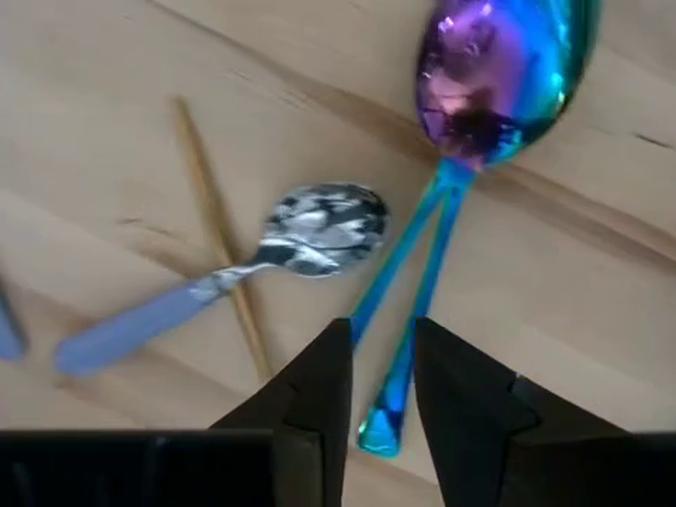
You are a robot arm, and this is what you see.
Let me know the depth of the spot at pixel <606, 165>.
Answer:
roughly 0.151 m
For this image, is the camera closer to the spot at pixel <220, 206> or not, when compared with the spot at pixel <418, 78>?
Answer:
no
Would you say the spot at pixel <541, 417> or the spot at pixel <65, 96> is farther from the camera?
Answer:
the spot at pixel <65, 96>
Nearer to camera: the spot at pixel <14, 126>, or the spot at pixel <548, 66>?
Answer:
the spot at pixel <548, 66>
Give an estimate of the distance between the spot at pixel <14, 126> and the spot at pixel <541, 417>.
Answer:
roughly 0.206 m
